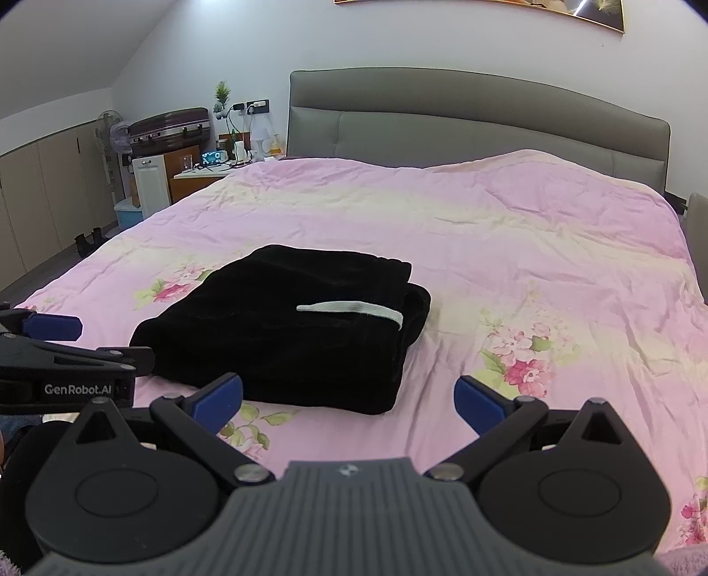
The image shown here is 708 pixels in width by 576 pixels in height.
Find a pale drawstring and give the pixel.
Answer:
(355, 308)

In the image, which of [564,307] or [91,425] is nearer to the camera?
[91,425]

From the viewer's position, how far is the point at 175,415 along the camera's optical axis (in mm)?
75

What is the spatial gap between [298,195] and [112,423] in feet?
3.283

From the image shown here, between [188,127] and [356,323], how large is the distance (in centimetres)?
213.3

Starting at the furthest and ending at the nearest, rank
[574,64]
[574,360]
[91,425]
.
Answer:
[574,64] → [574,360] → [91,425]

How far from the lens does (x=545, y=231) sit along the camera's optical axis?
77.6cm

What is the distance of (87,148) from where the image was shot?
7.024 ft

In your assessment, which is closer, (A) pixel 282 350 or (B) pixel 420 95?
(A) pixel 282 350

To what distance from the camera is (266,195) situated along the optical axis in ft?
3.324

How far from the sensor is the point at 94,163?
89.14 inches

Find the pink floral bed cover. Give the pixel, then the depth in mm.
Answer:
(486, 248), 680 mm

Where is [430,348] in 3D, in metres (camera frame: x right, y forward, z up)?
(0.110, 0.434, -0.074)

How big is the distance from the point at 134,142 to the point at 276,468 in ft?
8.131

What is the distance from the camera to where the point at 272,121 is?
181.3 cm

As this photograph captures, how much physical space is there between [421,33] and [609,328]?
5.214ft

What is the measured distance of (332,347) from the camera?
1.120 ft

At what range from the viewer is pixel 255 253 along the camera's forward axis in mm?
525

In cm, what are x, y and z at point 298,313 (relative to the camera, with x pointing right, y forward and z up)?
(-6.4, 41.2, -2.3)
